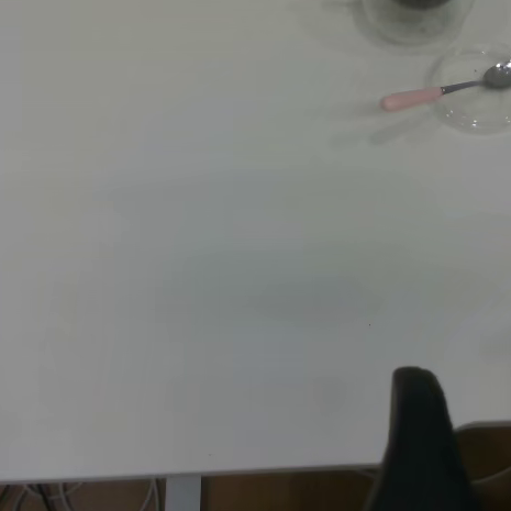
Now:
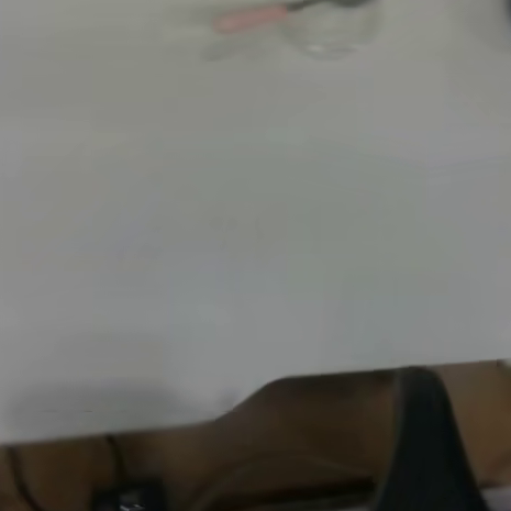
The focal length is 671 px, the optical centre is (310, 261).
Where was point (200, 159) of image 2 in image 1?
[370, 222]
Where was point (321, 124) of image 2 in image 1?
[482, 187]
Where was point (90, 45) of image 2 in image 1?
[276, 138]
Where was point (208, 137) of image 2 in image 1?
[376, 203]
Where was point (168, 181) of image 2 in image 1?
[342, 241]
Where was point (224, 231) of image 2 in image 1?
[395, 282]
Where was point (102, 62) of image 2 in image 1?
[286, 150]
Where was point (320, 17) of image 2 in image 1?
[473, 100]
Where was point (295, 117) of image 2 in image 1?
[456, 182]
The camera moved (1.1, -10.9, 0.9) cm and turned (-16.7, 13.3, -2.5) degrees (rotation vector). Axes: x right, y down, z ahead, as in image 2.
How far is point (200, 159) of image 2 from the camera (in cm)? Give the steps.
Match in image 1: (370, 222)
Lens distortion: small
Corrected for the turn = (370, 222) rotated by (16.7, -13.3, 2.5) degrees = (217, 14)
Parallax in y = 14 - 159 = -145 px
Pixels from centre = 14 - 261 = -247 px
Depth = (focal length · move down - pixels from centre · move ahead) / parallax = (671 · (-10.9) - (-247) · 0.9) / (-145) = (-7313.9 - (-222.3)) / (-145) = -7091.6 / (-145) = 48.9 cm
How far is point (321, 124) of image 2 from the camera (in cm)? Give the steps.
Match in image 1: (482, 187)
Lens distortion: small
Corrected for the turn = (482, 187) rotated by (16.7, -13.3, 2.5) degrees = (336, -14)
Parallax in y = -14 - 124 = -138 px
Pixels from centre = -14 - 261 = -275 px
Depth = (focal length · move down - pixels from centre · move ahead) / parallax = (671 · (-10.9) - (-275) · 0.9) / (-138) = (-7313.9 - (-247.5)) / (-138) = -7066.4 / (-138) = 51.2 cm
